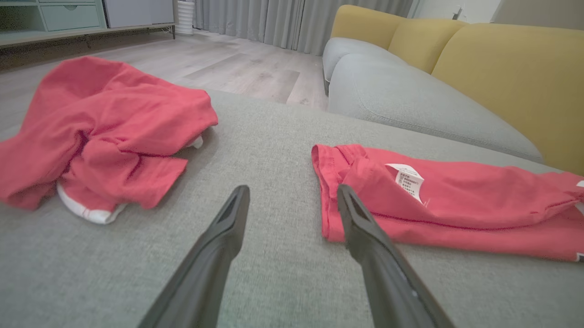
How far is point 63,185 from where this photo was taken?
15.4 centimetres

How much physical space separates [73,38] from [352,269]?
2562 mm

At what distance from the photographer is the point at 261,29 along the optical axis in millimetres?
3232

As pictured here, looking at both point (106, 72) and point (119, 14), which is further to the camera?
point (119, 14)

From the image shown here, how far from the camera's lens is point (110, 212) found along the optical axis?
0.480 feet

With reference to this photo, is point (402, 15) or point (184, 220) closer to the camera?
point (184, 220)

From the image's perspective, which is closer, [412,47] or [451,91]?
[451,91]

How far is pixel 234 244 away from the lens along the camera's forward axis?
0.081 meters

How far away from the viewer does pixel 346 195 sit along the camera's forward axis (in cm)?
9.8

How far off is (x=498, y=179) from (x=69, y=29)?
2.226m

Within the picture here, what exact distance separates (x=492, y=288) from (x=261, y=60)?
8.398 feet

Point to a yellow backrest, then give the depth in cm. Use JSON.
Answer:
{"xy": [502, 68], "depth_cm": 87.4}

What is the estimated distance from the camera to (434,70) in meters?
1.410

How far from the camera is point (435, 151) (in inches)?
12.45

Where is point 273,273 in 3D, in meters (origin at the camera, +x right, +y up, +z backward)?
(-0.013, -0.063, -0.141)

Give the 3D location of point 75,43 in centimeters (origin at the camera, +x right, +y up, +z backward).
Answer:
(-175.7, 105.3, -168.4)

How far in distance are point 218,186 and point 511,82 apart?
1.157 m

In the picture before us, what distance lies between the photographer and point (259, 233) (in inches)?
6.30
